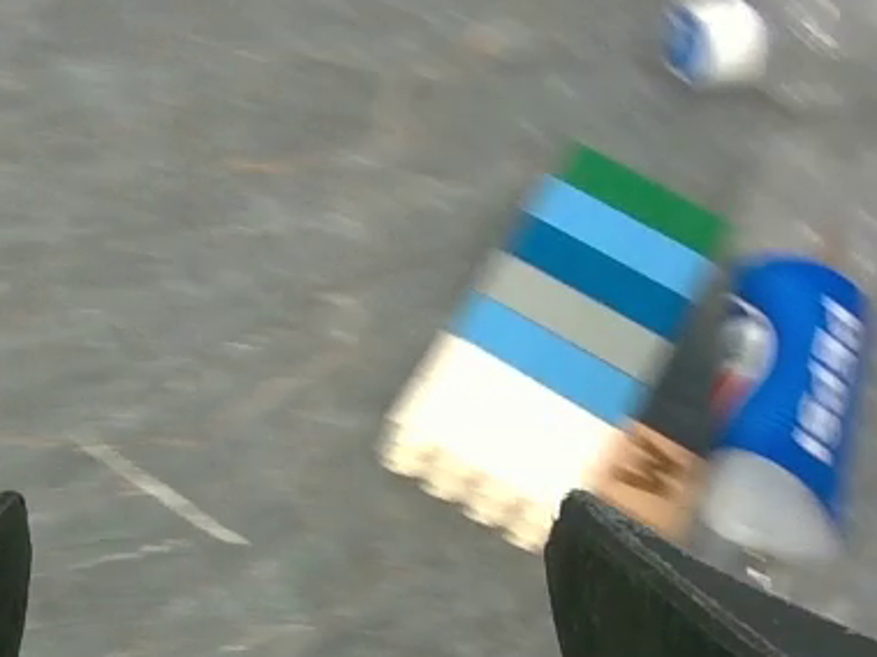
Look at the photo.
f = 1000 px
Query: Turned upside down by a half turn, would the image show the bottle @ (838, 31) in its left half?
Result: yes
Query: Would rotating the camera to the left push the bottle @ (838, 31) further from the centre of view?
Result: yes
